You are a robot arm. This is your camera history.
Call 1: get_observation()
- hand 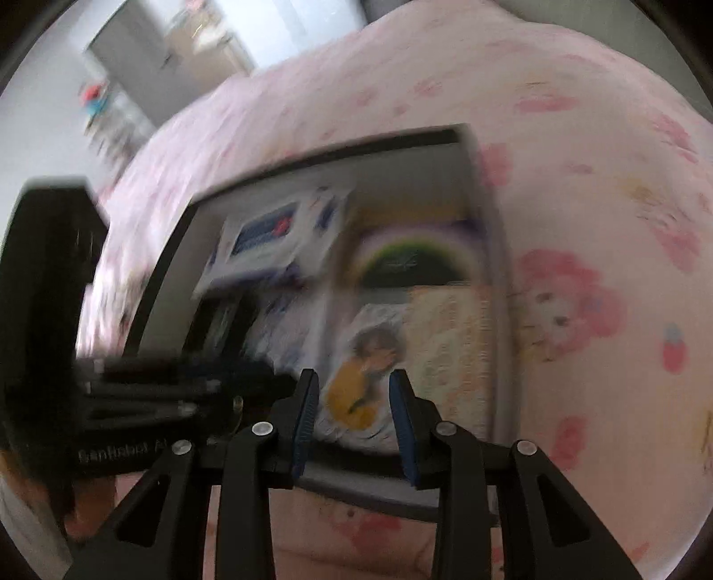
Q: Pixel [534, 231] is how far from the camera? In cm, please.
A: about 16.9 centimeters
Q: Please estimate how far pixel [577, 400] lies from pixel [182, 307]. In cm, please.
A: about 35.2 centimeters
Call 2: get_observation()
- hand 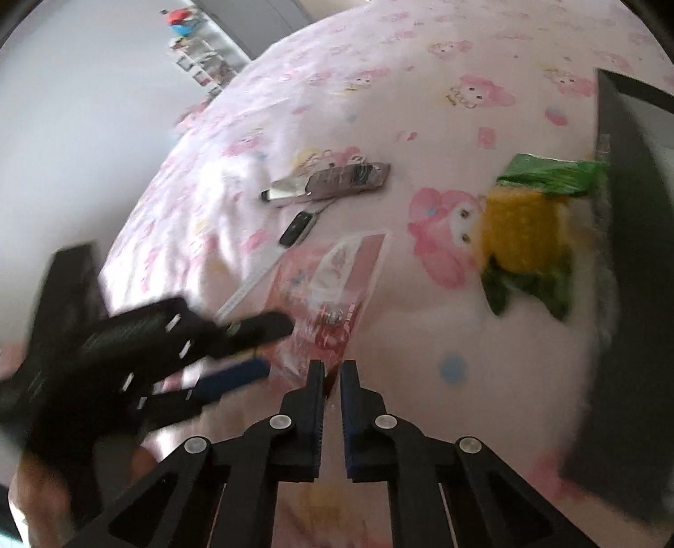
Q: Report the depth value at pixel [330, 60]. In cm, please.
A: about 48.8 centimeters
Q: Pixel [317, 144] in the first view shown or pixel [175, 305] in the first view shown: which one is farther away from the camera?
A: pixel [317, 144] in the first view shown
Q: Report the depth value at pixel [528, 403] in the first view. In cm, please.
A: about 13.2 centimeters
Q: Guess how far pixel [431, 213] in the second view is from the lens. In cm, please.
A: about 19.9 centimeters
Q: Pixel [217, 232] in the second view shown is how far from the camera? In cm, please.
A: about 30.8 centimeters
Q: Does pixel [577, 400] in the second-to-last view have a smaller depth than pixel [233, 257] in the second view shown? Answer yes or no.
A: yes
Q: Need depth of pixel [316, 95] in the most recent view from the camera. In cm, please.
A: about 40.3 centimeters
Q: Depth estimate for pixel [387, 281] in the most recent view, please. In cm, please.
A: about 19.0 centimeters
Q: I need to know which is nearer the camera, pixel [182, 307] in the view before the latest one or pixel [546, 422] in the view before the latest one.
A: pixel [546, 422] in the view before the latest one
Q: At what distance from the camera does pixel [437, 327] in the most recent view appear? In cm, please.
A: about 15.9 centimeters
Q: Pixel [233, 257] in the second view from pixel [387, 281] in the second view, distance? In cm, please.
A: about 17.1 centimeters
